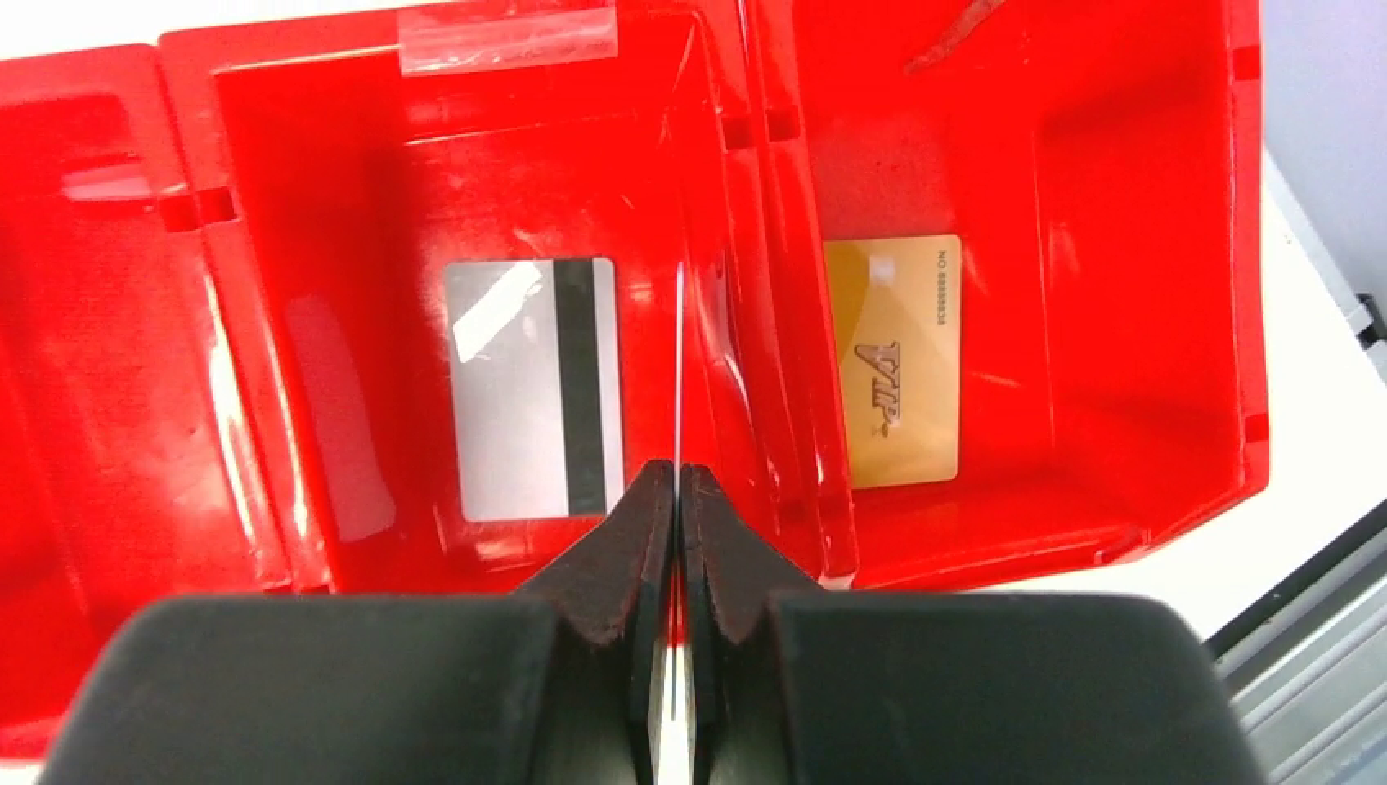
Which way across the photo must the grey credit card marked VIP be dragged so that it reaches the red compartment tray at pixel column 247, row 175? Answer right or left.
left
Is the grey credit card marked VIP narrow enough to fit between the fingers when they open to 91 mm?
yes
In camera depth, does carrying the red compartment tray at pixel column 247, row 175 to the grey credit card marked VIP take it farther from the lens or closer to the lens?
farther
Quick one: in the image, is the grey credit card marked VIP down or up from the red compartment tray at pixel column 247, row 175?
down
